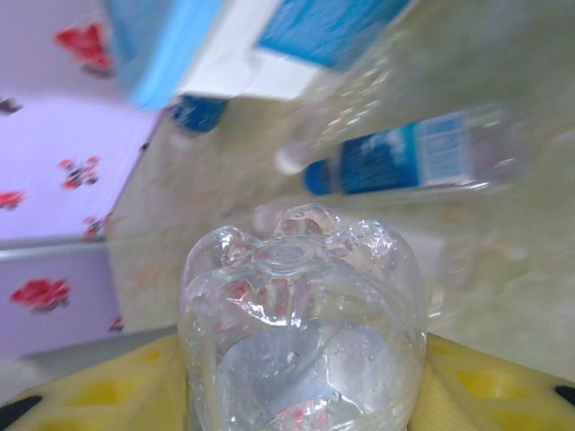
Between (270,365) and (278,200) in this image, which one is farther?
(278,200)

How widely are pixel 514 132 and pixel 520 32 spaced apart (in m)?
0.06

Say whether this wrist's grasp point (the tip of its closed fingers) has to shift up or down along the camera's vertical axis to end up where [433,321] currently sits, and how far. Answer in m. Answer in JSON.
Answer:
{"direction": "down", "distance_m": 0.045}

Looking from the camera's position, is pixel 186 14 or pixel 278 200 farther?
pixel 278 200

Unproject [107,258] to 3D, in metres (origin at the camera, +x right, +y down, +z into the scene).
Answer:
(-0.503, 0.116, 0.957)

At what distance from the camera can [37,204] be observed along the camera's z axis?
2.396 ft

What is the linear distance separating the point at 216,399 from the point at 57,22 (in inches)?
20.48

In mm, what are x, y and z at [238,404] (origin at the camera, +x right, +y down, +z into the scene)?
(-11, 41, 76)

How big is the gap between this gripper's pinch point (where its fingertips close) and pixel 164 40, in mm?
174

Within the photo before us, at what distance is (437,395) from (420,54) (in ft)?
0.87

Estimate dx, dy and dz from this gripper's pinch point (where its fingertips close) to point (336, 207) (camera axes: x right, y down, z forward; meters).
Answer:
(0.042, -0.044, 0.240)

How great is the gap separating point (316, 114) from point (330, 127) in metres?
0.03

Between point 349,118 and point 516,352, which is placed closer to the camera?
point 516,352

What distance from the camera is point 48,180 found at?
0.68m

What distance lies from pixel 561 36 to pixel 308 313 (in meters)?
0.24

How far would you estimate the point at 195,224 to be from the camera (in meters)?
0.54

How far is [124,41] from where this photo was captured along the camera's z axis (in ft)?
0.74

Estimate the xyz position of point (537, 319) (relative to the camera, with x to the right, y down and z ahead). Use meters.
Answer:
(0.157, 0.066, 0.220)

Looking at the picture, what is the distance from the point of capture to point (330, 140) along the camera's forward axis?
314 mm

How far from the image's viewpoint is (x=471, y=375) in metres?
0.07

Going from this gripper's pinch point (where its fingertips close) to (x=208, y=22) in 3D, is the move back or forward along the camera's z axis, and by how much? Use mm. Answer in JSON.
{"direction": "forward", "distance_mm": 87}

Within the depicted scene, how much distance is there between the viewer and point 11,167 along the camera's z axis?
61.1 centimetres

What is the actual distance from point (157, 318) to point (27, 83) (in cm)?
44.4

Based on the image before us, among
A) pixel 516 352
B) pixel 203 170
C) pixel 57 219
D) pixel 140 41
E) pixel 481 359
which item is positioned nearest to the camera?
pixel 481 359

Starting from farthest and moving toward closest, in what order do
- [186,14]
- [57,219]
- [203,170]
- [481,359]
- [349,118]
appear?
[57,219], [203,170], [349,118], [186,14], [481,359]

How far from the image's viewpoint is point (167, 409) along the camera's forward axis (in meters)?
0.07

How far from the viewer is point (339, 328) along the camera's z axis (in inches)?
3.06
